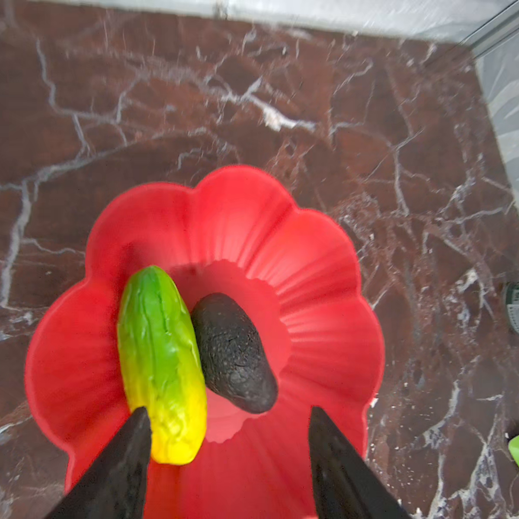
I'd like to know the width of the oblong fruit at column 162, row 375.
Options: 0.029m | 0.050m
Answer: 0.050m
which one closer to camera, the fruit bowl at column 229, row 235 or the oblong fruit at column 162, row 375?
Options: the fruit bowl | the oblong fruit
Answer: the oblong fruit
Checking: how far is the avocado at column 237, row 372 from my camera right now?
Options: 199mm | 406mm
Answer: 199mm
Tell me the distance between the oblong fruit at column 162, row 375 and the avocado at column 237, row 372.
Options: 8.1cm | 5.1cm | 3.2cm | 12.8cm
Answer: 5.1cm
